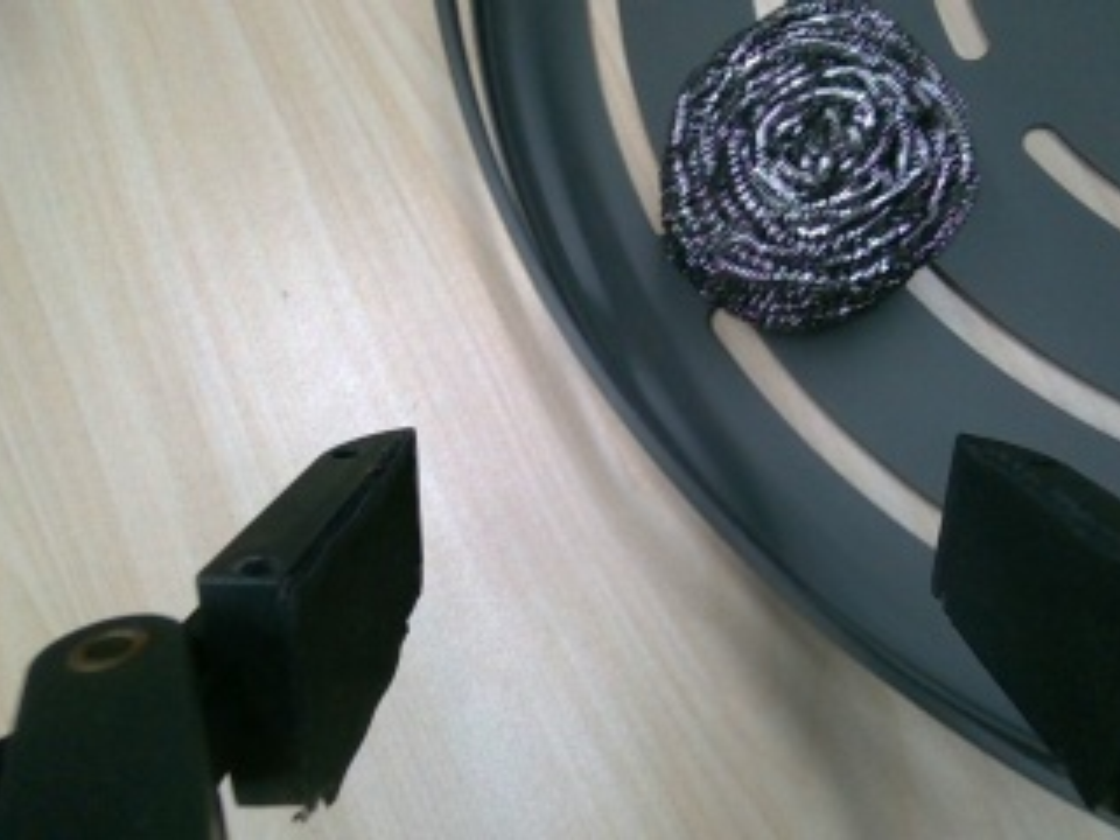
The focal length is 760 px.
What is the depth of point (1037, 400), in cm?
16.4
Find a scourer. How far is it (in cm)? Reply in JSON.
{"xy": [820, 162], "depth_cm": 13.6}
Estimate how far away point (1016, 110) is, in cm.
17.2
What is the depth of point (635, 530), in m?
0.176
